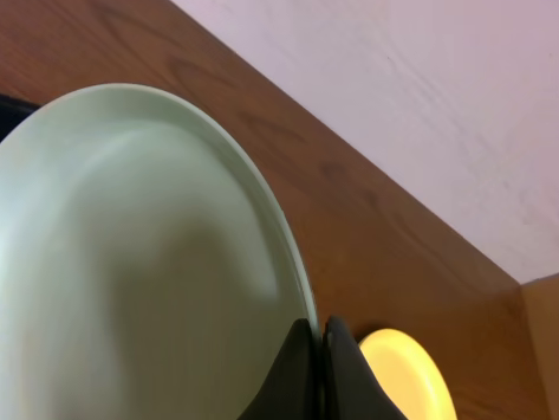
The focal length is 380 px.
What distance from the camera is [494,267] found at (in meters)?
0.753

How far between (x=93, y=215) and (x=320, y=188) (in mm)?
389

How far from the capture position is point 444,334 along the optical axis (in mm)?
544

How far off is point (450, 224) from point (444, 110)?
25.3cm

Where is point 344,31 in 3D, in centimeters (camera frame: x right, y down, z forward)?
(8.6, -23.4, 49.4)

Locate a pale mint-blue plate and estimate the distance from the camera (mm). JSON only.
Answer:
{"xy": [111, 257], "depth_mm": 162}

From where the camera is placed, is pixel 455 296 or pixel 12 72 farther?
pixel 455 296

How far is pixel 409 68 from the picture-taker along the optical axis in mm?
509

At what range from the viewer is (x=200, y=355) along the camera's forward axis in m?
0.138

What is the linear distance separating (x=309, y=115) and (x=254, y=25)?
15.2cm

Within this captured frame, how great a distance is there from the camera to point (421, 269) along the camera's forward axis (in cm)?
58.8

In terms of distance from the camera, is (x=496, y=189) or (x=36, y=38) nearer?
(x=36, y=38)

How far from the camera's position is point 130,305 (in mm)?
157

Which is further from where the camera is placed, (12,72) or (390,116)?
(390,116)

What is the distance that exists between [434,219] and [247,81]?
41.2 centimetres

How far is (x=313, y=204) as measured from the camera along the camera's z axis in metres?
0.504

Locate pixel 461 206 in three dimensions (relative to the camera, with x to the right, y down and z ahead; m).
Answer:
(0.329, -0.006, 0.668)

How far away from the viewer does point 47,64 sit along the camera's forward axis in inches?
14.58
